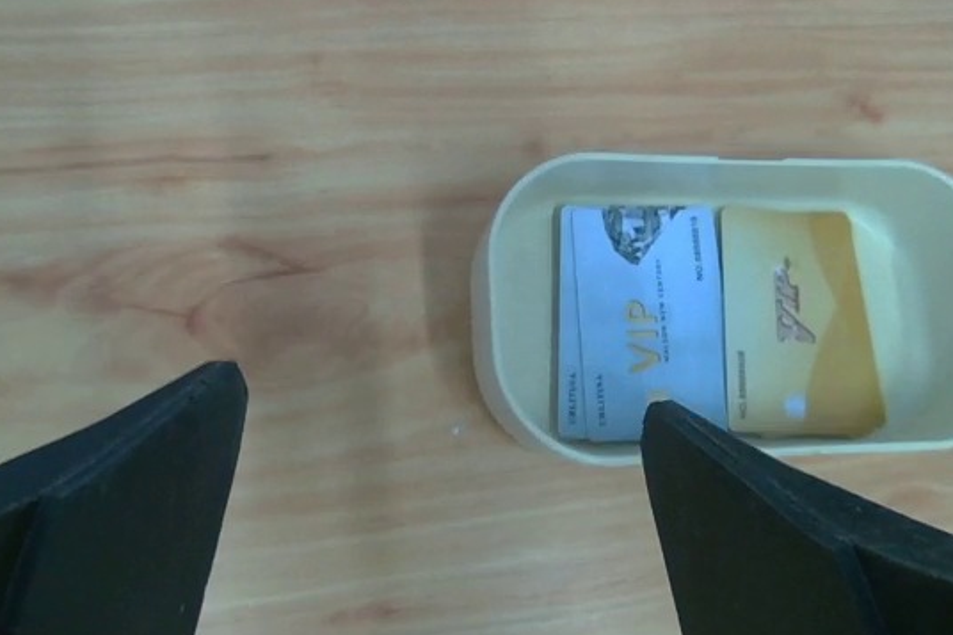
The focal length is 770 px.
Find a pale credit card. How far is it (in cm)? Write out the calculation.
Location: (648, 278)
Edge pixels: (578, 325), (722, 313)
Apparent size = √((722 − 578)² + (325 − 313)²) = 144 px
Actual size ≈ 5.6 cm
Depth = focal length × actual size ÷ apparent size = 770 × 5.6 ÷ 144 = 29.9 cm
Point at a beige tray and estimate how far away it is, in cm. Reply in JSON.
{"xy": [936, 276], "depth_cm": 29.1}
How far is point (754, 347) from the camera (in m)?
0.286
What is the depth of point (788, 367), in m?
0.288
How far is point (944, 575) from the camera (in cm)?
6.3
